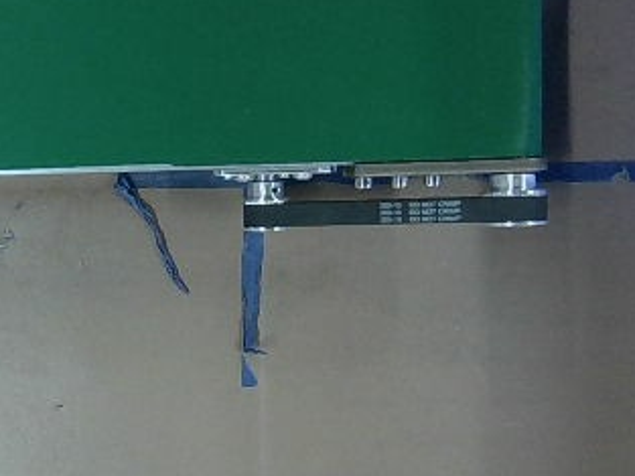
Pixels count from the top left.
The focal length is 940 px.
**Estimate the distance between the camera and the point at (102, 29). (Unit: cm)**
~37.1cm

**How far is the point at (181, 400) from where the picture was taken? (Unit: cm)**
~45.2cm

**I'd like to know how much farther the point at (412, 343) is than the point at (84, 82) from where the camera is. (Unit: cm)**
~9.8cm

